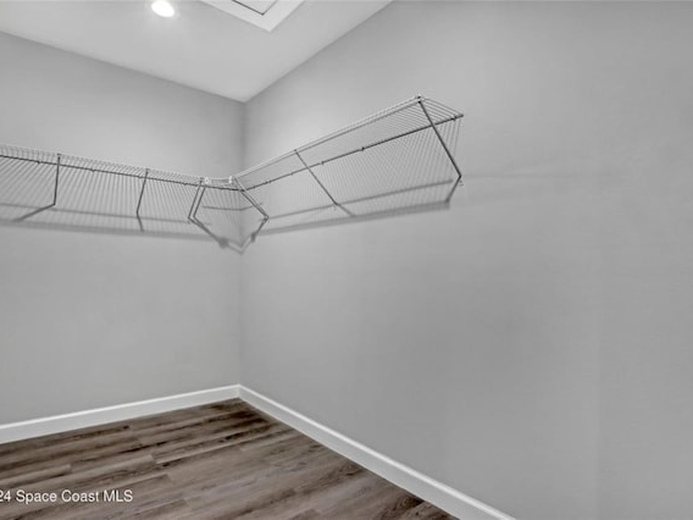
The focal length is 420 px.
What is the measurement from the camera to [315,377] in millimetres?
2541

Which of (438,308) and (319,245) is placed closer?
(438,308)

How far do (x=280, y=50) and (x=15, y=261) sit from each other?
2.01m

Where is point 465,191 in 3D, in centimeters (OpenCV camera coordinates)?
(50, -29, 174)

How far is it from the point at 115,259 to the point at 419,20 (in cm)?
235

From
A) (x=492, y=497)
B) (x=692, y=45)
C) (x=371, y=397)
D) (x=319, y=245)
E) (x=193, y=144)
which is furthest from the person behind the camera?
(x=193, y=144)

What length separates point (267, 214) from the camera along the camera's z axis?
3.06 meters

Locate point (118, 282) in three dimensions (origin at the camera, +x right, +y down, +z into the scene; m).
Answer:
(-1.51, 0.15, 2.85)

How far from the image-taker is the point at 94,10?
2284 mm

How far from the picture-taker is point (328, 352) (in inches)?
96.0

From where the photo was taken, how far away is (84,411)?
269 centimetres

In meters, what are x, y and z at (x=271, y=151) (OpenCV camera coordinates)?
(-0.54, -0.78, 3.05)

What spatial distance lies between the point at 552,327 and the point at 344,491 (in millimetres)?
1186

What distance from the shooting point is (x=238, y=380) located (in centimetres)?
334

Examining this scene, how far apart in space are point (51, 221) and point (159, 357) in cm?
110

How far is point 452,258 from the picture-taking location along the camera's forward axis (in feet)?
5.83

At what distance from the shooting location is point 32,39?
2.58 metres

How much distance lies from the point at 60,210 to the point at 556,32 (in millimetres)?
2822

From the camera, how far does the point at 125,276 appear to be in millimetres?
2872

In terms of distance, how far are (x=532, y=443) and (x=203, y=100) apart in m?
3.10

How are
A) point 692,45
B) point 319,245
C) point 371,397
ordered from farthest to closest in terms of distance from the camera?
1. point 319,245
2. point 371,397
3. point 692,45

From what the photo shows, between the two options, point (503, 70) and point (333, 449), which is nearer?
point (503, 70)

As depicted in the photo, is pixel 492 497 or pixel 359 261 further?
pixel 359 261
